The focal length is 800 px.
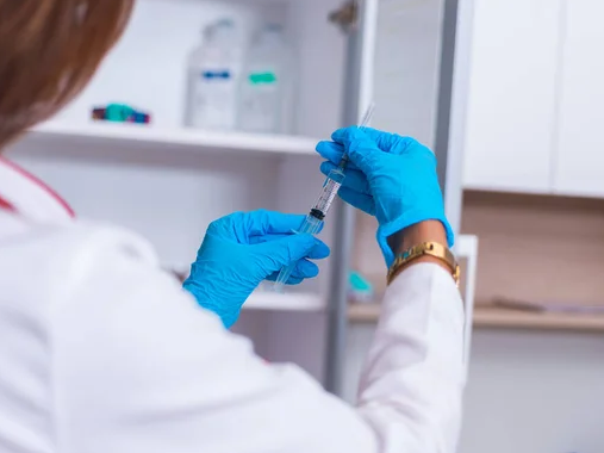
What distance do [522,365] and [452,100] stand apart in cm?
101

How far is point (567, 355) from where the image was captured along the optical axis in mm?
1987

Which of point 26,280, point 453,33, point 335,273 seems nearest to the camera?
point 26,280

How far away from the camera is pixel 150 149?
1686mm

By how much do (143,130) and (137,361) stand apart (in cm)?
91

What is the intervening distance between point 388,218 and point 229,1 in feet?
3.29

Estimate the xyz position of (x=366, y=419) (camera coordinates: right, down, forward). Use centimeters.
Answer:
(5, 15, 64)

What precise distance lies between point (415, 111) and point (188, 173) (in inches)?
24.5

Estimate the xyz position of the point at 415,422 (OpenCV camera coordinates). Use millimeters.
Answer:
(91, 157, 644)

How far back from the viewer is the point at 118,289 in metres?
0.50

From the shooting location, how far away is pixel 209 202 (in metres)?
1.75

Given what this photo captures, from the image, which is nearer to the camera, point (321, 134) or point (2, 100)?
point (2, 100)

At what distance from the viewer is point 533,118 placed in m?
1.54

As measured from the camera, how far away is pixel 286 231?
112 centimetres

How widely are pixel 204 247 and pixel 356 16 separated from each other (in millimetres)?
552

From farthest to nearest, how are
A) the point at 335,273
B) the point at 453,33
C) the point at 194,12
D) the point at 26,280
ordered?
the point at 194,12 > the point at 335,273 > the point at 453,33 > the point at 26,280

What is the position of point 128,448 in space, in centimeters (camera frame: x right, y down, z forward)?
(-11, 14, 50)

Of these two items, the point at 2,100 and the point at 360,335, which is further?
the point at 360,335

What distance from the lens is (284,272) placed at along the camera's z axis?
1.09 meters

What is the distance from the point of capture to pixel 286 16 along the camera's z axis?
5.85ft

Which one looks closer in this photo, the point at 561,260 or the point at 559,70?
the point at 559,70

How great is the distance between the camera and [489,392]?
194 centimetres

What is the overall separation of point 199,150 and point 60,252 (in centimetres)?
120
